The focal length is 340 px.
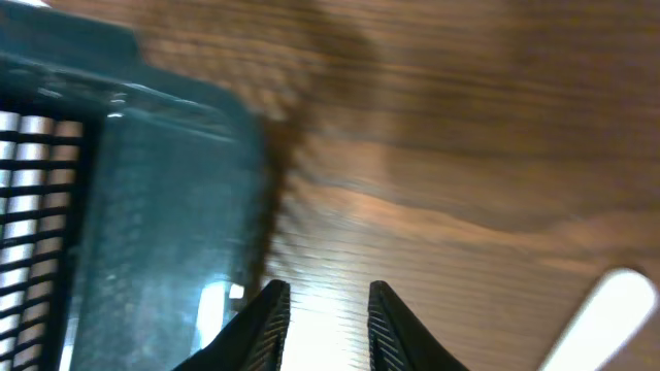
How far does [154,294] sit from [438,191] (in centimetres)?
17.0

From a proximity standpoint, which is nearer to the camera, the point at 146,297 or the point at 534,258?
the point at 534,258

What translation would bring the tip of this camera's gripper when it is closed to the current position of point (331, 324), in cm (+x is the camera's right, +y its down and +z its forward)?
(0.3, 4.3, 9.0)

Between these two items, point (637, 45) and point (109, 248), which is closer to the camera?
point (637, 45)

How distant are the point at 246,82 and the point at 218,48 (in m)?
0.025

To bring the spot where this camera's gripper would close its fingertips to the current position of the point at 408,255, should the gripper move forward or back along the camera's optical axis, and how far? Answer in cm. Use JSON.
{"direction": "forward", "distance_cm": 8.3}

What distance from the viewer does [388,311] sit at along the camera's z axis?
77 mm

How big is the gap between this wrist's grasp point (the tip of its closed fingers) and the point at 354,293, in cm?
9.2

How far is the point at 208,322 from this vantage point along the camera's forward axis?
0.190 m

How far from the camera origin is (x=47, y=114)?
15.8cm

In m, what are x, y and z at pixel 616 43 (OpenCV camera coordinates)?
(0.140, -0.068, 0.160)

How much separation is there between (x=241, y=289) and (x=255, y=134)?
0.086 metres

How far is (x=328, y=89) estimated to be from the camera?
0.580 ft

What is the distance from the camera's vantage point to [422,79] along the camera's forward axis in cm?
17.1

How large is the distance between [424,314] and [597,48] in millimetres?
159

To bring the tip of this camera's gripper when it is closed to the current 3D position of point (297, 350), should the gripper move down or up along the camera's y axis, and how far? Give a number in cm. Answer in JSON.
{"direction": "down", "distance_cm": 5.9}

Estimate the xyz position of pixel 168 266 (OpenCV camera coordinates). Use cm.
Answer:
(-9.1, 4.7, 19.0)

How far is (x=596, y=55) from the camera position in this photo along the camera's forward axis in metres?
0.162

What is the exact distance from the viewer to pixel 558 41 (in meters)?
0.163

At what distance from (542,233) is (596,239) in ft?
0.085

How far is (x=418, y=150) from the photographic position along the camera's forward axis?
17.4 cm

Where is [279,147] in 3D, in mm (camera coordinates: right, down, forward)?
(-25, -20, 182)

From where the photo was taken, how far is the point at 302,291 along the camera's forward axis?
0.186 m

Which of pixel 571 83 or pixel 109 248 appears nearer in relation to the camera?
pixel 571 83

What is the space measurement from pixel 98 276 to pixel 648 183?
11.72 inches
